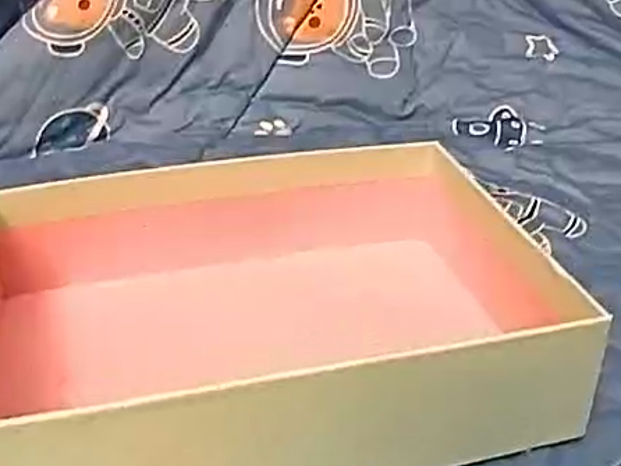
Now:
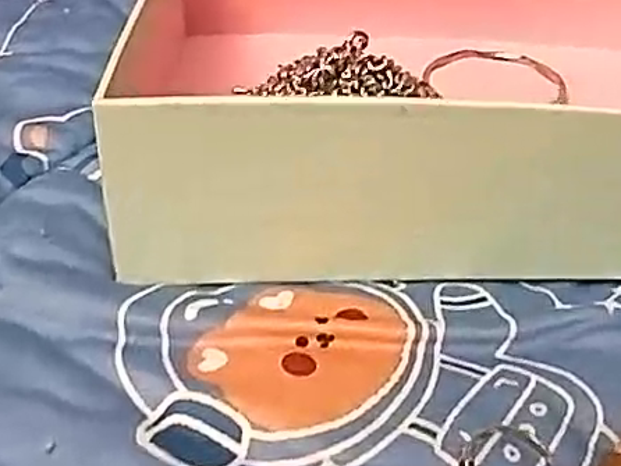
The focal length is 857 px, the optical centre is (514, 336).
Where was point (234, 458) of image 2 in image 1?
out of view
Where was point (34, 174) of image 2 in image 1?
out of view
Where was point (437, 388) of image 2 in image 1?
out of view
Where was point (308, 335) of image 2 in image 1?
out of view
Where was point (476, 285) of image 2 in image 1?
out of view
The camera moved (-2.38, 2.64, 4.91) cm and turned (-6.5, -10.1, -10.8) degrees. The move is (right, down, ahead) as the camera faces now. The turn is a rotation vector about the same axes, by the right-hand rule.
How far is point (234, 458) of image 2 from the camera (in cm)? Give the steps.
Match in image 1: out of view, so can't triangulate
Estimated depth: about 15.6 cm
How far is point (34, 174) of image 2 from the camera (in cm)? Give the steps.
Match in image 1: out of view, so can't triangulate
Estimated depth: about 21.1 cm
